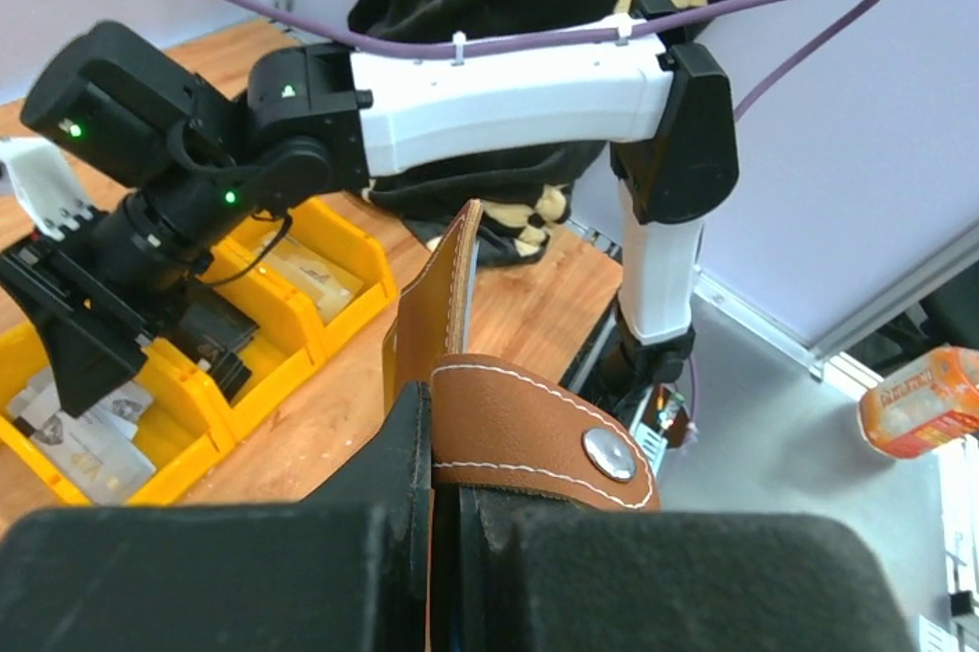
- If someone looks at this photo as it is, which side, right or left, should they search for the yellow plastic three-compartment bin at (192, 426)?
1: left
2: right
- 1
- Hit the yellow plastic three-compartment bin at (192, 426) from its left side, as seen in the image: would it move toward the picture's middle?
1: no
2: yes
- 2
